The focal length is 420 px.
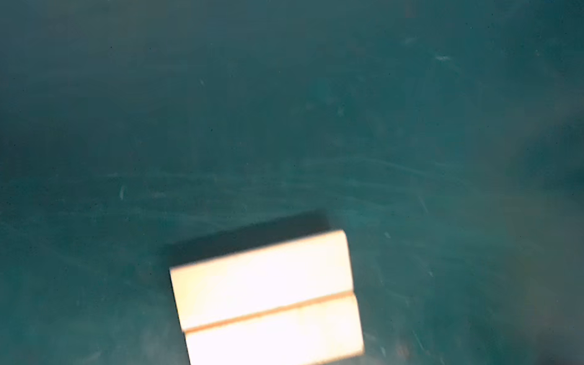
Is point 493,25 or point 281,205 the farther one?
point 493,25

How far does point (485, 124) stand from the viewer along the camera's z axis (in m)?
0.22

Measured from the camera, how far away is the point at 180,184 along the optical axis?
18.1 cm

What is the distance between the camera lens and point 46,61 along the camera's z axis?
6.65 inches

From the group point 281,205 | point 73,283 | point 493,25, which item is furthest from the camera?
point 493,25

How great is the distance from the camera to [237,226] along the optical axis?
18.7cm

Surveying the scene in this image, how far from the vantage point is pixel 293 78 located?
0.20 metres

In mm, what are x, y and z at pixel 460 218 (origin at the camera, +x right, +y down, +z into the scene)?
(73, 18, 217)

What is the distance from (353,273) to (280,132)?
0.07 meters

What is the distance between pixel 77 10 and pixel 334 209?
0.14 m

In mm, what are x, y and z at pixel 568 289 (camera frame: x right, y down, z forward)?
(124, 50, 230)

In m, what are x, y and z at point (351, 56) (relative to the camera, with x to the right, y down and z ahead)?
(0.022, -0.048, 0.208)

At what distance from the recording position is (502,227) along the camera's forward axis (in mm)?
223

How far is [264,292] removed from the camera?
173 mm

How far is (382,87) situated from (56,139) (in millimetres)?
143

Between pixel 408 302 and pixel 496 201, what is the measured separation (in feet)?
0.19

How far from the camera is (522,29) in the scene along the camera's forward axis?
230 mm

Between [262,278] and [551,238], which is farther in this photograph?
[551,238]

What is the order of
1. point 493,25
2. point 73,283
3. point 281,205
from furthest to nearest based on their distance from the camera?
point 493,25
point 281,205
point 73,283

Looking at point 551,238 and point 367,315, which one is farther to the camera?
point 551,238

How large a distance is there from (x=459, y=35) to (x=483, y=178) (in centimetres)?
5.8

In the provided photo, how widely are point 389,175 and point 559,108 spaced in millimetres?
79

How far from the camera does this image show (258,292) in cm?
17.2
